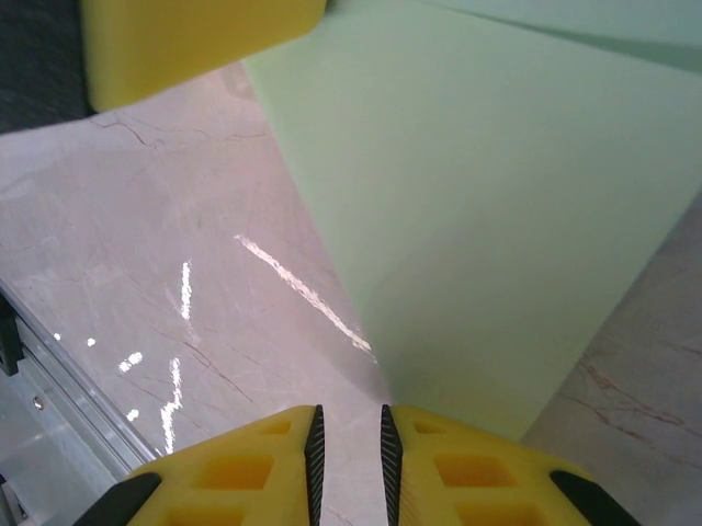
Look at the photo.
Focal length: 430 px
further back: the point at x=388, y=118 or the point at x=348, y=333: The point at x=348, y=333.
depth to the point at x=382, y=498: 11.3 centimeters.
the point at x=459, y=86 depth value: 6.3 centimeters.
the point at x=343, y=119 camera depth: 7.7 centimeters.
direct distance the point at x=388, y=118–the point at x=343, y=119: 0.9 centimeters.
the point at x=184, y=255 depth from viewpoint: 12.5 centimeters.
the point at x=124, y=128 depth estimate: 11.8 centimeters.
